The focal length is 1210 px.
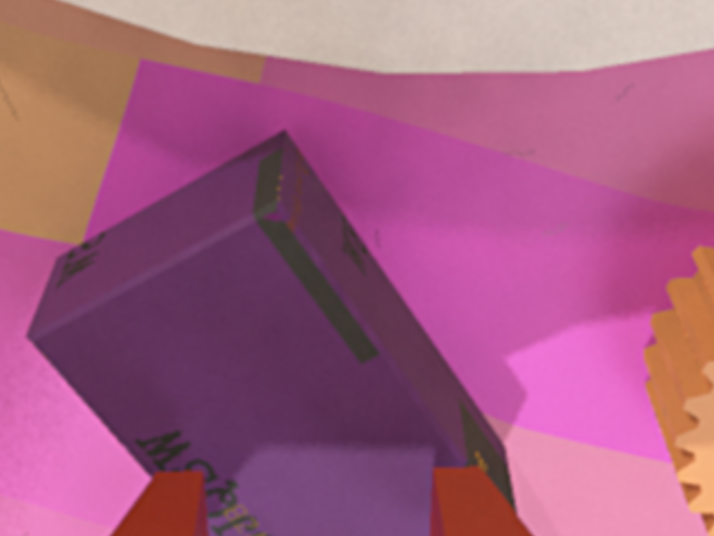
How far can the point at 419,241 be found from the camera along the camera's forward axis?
0.178 m

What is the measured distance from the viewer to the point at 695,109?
0.167 metres

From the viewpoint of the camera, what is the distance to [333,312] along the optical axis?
0.158 meters

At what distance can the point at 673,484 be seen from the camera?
0.666 feet

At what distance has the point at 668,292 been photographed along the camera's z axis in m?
0.181

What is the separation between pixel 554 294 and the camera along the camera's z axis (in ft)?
0.601
